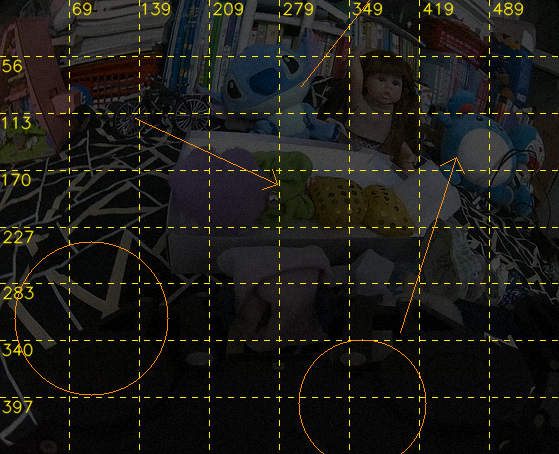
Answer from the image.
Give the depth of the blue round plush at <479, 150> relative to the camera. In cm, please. Depth: 41.4 centimetres.
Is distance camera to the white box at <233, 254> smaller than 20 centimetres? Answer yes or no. Yes
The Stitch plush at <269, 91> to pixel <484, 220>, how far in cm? I get 43.4 centimetres.
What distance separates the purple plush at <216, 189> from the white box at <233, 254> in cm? Around 7.4 centimetres, point to point.
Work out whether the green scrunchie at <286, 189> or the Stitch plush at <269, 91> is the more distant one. The more distant is the Stitch plush.
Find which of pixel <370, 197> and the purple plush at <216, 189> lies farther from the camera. Farther: pixel <370, 197>
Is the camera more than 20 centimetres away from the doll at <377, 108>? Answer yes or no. Yes
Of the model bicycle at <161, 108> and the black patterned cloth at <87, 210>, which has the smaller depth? It looks like the black patterned cloth is nearer.
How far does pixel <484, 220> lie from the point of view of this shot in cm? Maybe 36.6 centimetres.
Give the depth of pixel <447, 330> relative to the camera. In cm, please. Roughly 6.8 centimetres.
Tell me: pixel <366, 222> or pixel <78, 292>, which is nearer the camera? It looks like pixel <78, 292> is nearer.
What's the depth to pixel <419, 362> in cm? About 5.1 centimetres from the camera.
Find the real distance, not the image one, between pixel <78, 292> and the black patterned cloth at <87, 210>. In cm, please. About 10.2 centimetres.
